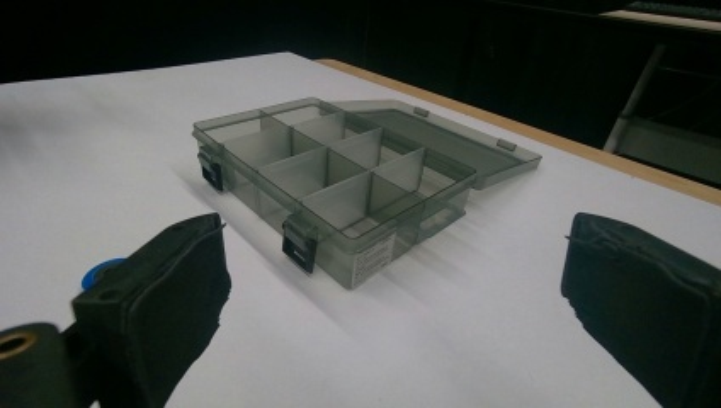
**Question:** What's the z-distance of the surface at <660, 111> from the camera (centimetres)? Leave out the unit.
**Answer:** 138.0

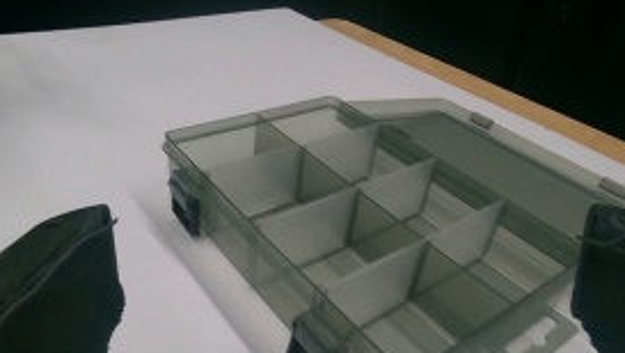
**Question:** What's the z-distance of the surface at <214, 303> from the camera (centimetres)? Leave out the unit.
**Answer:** 23.9

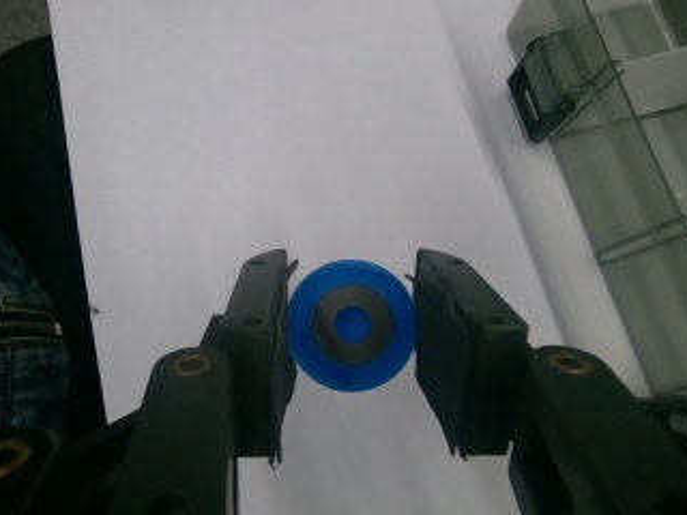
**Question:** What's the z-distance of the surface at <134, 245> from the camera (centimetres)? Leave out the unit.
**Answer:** 15.7

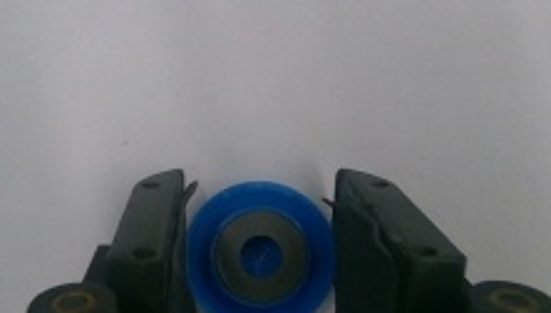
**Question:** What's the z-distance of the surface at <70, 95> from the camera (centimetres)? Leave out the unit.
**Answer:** 11.1

